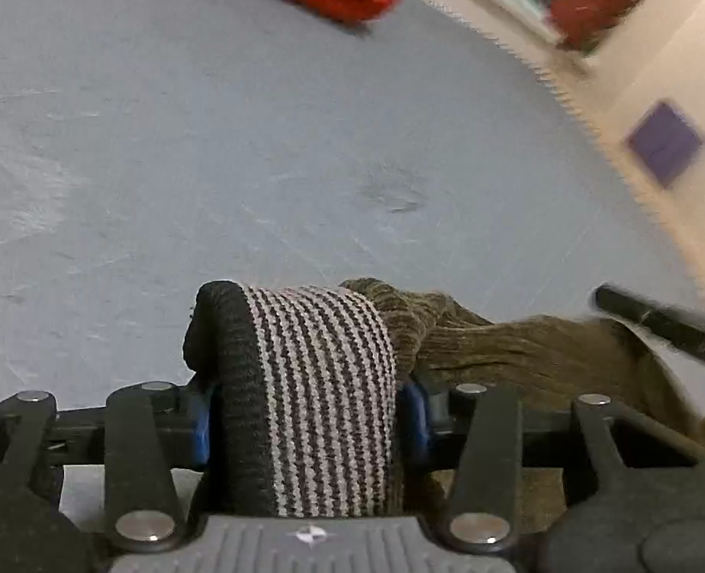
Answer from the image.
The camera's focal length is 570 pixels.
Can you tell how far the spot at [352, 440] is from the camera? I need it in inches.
It's about 4.3 in away.
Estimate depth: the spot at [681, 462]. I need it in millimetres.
80 mm.
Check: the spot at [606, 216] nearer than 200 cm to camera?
yes
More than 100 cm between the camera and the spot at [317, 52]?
no
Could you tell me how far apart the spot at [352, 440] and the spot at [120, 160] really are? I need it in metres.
Just about 0.312 m.
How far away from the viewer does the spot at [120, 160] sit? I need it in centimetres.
Close to 35.4 cm.
